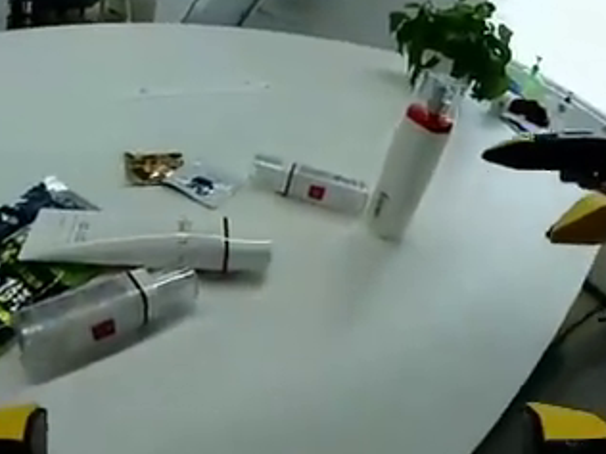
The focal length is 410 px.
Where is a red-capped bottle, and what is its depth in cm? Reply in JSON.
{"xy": [420, 136], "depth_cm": 33.8}
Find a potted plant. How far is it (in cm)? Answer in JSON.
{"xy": [455, 39], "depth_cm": 88.8}
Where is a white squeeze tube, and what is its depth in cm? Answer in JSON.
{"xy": [64, 236], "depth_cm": 27.0}
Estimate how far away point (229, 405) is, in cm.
22.0
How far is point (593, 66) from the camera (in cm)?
172.1
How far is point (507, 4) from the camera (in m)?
2.00
